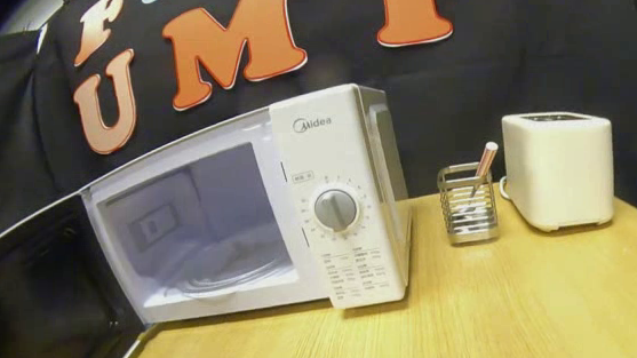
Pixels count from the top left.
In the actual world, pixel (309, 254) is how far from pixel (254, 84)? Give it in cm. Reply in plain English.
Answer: It's about 53.0 cm.
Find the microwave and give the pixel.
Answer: (341, 195)
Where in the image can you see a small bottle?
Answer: There isn't a small bottle in this view.
